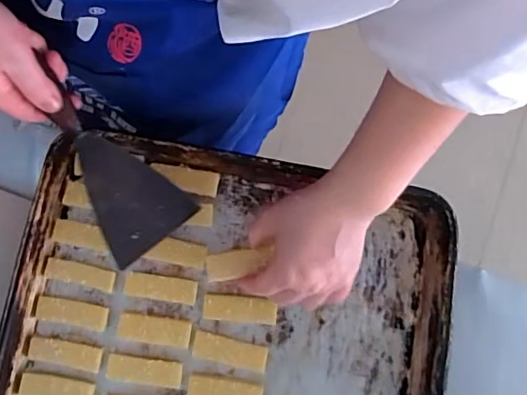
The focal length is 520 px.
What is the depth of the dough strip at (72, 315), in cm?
51.8
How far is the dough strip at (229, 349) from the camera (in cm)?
51.0
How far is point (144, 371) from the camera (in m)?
0.499
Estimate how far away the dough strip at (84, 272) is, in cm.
52.3
